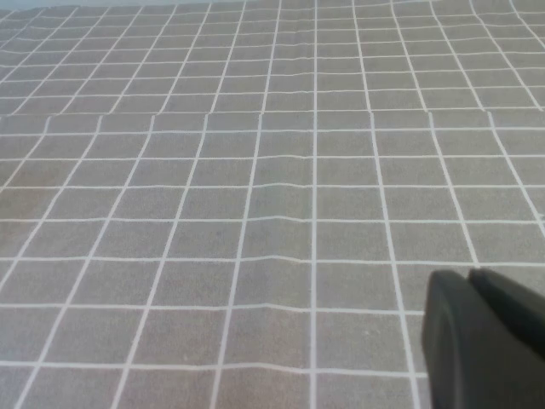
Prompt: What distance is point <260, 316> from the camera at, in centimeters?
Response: 29.0 cm

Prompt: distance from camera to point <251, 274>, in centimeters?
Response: 31.6 cm

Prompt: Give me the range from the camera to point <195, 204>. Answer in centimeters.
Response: 37.5 cm

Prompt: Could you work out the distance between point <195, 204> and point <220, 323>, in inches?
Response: 4.5 in

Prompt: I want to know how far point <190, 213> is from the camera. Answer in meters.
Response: 0.367 m

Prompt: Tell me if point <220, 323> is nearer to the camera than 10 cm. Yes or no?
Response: no

